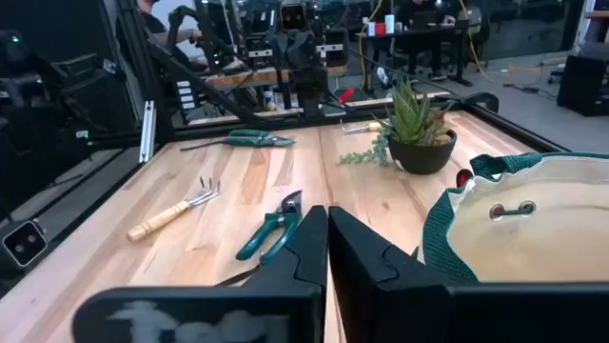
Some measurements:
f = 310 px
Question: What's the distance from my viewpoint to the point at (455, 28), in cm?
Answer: 386.8 cm

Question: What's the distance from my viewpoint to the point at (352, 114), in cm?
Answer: 76.0 cm

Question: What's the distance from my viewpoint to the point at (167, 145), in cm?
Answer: 75.8 cm

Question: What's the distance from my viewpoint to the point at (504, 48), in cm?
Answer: 435.1 cm

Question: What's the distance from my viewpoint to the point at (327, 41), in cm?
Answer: 54.7 cm

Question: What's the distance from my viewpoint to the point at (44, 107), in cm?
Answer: 67.8 cm

